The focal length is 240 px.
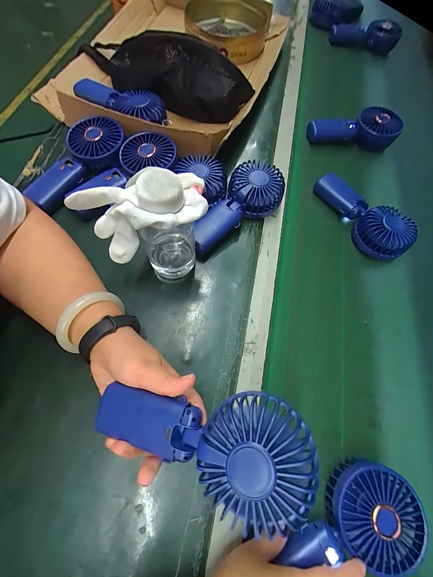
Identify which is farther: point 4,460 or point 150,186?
point 4,460

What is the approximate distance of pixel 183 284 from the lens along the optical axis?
34.8 centimetres

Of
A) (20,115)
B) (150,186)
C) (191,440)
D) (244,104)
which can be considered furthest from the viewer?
(20,115)

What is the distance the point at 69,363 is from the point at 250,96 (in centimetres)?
55.0

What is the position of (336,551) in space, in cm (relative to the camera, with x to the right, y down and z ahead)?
(11.6, 25.5, 23.3)

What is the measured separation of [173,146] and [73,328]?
0.304m

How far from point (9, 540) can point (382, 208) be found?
624mm

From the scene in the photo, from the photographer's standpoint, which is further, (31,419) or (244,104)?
(244,104)

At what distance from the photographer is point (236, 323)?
1.072 feet

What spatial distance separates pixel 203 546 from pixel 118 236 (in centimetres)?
32.8

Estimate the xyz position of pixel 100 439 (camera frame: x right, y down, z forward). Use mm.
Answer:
(-129, 168, 267)

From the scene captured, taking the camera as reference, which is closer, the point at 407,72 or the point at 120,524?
the point at 120,524

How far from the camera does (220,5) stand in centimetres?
53.0

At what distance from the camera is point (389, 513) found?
9.21 inches

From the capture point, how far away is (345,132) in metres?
0.497

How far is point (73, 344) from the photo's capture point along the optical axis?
261 mm

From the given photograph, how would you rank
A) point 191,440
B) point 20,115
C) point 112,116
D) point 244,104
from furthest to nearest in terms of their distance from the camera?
point 20,115
point 244,104
point 112,116
point 191,440

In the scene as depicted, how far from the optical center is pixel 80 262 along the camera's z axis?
0.963 ft

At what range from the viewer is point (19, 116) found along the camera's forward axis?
1.368m

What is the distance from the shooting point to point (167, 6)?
1.862ft

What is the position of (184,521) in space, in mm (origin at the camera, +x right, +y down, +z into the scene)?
(-33, 235, 243)

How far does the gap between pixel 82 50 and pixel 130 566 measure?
30.72 inches

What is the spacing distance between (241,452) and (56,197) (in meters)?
0.417
